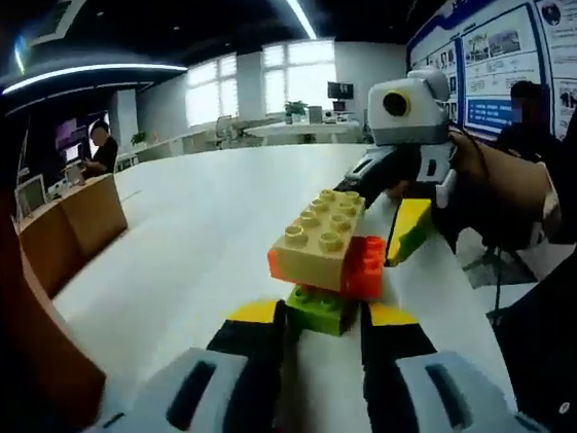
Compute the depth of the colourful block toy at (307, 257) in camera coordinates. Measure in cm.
8.5 cm
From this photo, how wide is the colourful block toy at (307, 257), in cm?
2.8 cm
